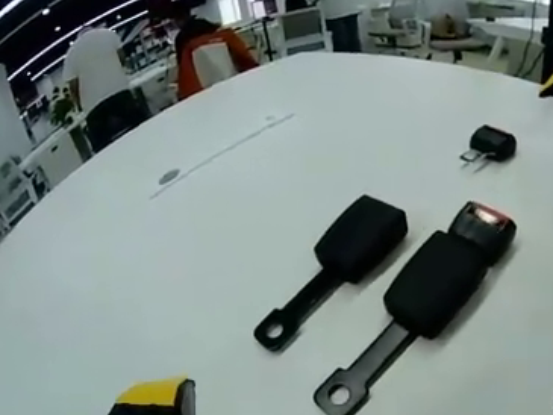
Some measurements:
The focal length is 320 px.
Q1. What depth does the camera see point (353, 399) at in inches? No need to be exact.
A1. I'd say 6 in.

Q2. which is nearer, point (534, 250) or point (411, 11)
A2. Point (534, 250), by the look of it.

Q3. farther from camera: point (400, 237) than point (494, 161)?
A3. No.

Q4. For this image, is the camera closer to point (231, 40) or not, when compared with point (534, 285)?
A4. No.

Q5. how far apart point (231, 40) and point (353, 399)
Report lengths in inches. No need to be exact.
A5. That's roughly 76 in.

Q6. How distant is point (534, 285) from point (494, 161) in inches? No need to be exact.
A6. My estimate is 7 in.

